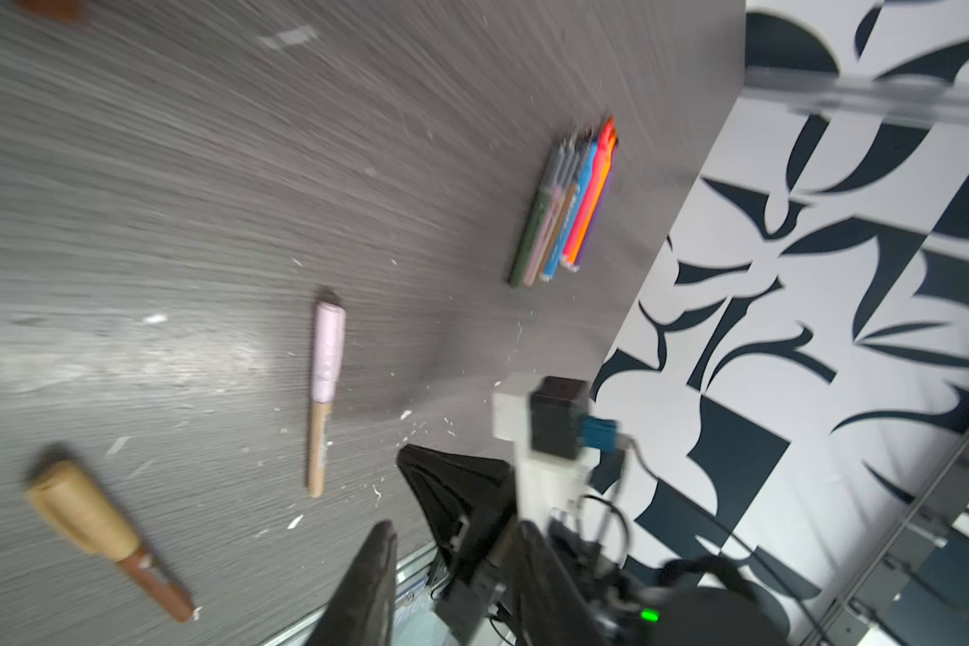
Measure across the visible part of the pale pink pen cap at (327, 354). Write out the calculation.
Physical size ≈ 5.9 cm
Edges: (325, 402), (331, 303)
Size in pixels = √((331 - 325)² + (402 - 303)²) = 99 px
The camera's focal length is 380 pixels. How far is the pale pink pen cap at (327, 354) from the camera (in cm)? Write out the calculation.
Depth = focal length · physical size / size in pixels = 380 · 5.9 / 99 = 22.6 cm
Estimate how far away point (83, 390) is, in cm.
14.7
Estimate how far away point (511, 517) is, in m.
0.23
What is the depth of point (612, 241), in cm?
48.7
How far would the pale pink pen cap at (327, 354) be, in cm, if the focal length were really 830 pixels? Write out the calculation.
Depth = focal length · physical size / size in pixels = 830 · 5.9 / 99 = 49.5 cm
